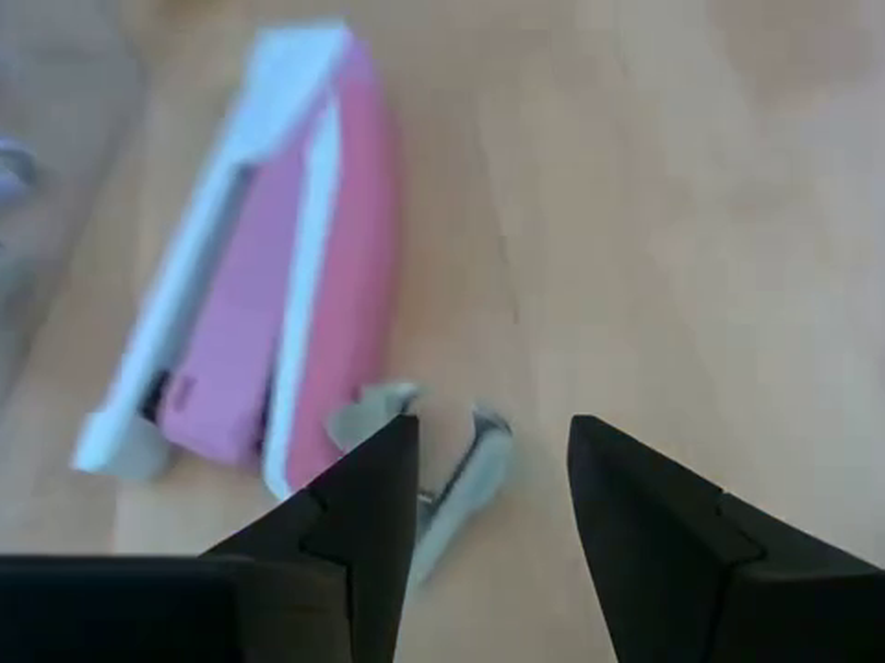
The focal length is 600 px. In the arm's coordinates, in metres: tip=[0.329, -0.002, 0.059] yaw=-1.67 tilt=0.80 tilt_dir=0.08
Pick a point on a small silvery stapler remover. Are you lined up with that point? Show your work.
Small silvery stapler remover: at (452, 474)
Where the gripper would land if it went straight down: (517, 506)
Gap right in the image ≈ -0.018 m
Gap up in the image ≈ 0.009 m
Image right, in the arm's axes = (cos(yaw), sin(yaw)) = (cos(-1.67), sin(-1.67)) = (-0.099, -0.995)
Image up, in the arm's axes = (-sin(yaw), cos(yaw)) = (0.995, -0.099)
Move = gap right * image right + gap up * image up = -0.018 * (-0.099, -0.995) + 0.009 * (0.995, -0.099) = (0.011, 0.017) m
Target = tip + move = (0.329, -0.002) + (0.011, 0.017) = (0.340, 0.015) m
Distance to move = sqrt(0.011^2 + 0.017^2) = 0.02025 m
Lined up (within 0.02 m)? 0.02025 >= 0.02, so no
